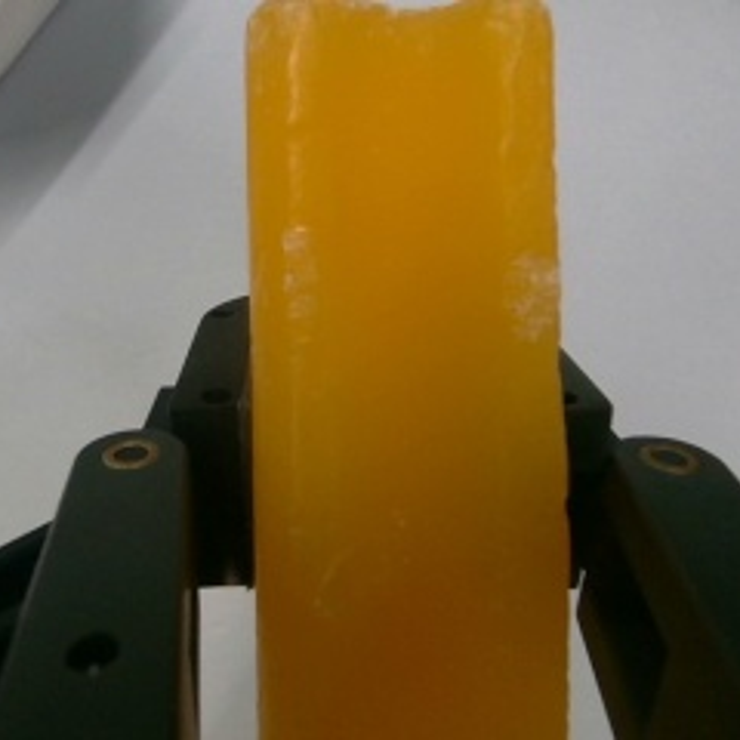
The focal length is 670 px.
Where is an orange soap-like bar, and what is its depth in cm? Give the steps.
Position in the image: (411, 448)
Edges: (255, 372), (557, 367)
Size in the image = sqrt((557 - 255)^2 + (372 - 367)^2) = 302 px
Actual size ≈ 3.4 cm
Distance = focal length * actual size / size in the image = 670 * 3.4 / 302 = 7.5 cm
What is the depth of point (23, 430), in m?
0.192
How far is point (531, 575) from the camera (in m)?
0.074
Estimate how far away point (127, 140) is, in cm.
21.0
